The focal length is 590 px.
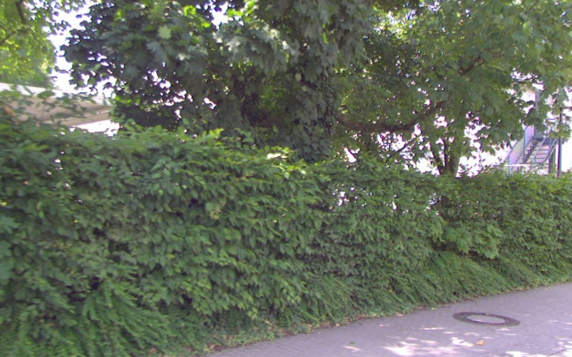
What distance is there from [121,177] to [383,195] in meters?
3.70

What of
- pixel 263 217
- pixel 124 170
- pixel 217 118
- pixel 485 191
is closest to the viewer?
pixel 124 170

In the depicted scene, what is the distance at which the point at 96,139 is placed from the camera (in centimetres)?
507

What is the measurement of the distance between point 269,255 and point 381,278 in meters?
2.00

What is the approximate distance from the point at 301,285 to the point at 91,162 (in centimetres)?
277

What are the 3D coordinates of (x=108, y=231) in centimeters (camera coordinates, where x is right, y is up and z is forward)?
(-154, -44, 498)

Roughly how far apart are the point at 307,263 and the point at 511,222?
4657mm

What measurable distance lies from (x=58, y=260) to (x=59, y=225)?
0.28 meters

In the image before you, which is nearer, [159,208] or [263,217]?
[159,208]

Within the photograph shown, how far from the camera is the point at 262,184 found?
20.1 feet

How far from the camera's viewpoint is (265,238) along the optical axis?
6.08m

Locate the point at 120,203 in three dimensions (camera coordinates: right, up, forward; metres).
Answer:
(-1.47, -0.21, 5.12)

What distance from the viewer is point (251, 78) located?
838cm

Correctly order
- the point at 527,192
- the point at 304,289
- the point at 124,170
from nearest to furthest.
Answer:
the point at 124,170
the point at 304,289
the point at 527,192

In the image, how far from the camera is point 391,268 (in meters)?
7.80

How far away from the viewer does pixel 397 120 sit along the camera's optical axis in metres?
12.5

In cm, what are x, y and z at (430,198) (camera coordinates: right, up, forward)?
(203, -28, 868)

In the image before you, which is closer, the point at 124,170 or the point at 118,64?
the point at 124,170

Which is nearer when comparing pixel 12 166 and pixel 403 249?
pixel 12 166

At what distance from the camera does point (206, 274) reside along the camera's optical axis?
5.57m

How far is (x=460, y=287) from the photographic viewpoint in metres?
9.10

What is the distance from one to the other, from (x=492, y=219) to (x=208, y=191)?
19.4 ft

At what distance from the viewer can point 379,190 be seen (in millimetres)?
7617
